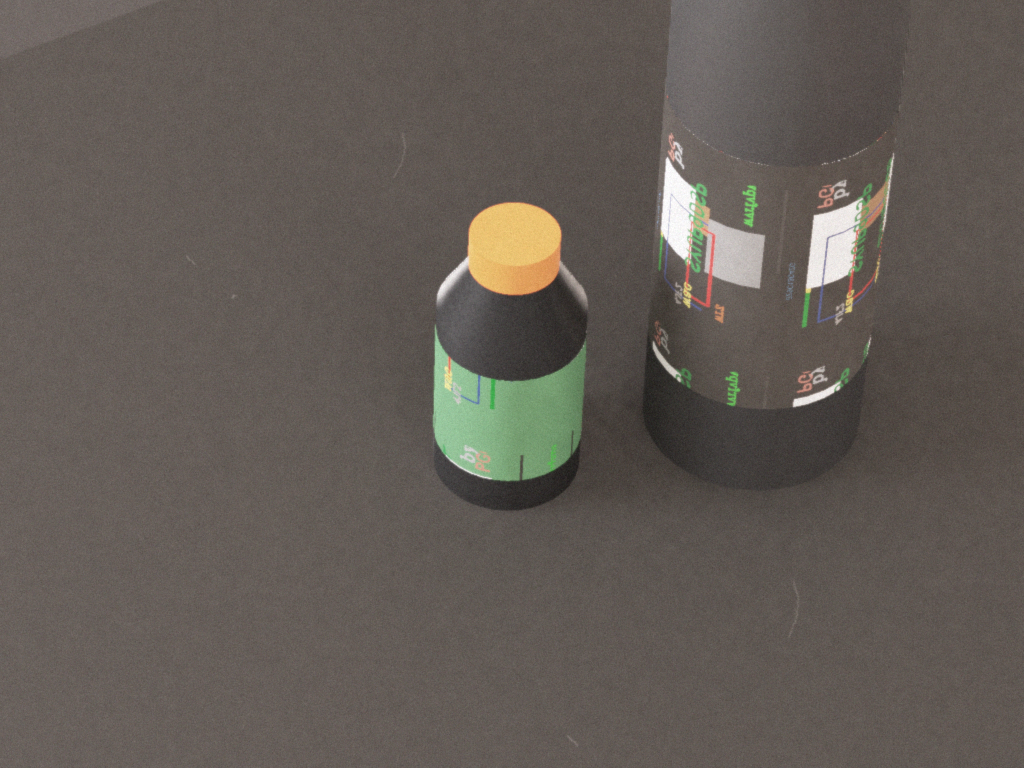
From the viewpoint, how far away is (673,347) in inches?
54.21

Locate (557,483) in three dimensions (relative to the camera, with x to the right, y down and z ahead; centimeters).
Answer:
(1.5, 3.4, 139.5)

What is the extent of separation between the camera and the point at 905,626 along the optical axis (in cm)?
136.3

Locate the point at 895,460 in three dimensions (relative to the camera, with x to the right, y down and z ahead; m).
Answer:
(0.133, 0.026, 1.416)

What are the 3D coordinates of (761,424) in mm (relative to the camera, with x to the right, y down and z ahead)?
(84, 14, 1381)

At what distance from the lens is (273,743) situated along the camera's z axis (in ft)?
4.330

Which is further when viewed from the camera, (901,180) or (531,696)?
(901,180)

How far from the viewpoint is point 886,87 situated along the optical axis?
1.293 metres

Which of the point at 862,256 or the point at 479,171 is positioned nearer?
the point at 862,256

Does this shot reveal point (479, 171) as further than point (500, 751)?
Yes

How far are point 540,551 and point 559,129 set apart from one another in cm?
21.3

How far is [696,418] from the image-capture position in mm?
1389

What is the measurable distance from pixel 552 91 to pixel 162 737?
34.3cm

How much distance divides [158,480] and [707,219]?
8.53 inches

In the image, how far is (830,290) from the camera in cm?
134.3

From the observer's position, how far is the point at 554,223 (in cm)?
134.1

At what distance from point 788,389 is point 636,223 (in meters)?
0.148

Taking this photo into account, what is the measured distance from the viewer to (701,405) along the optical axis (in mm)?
1383

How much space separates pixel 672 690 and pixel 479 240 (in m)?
0.160

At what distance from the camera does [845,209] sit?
4.325 ft

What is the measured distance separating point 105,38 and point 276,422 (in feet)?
0.704
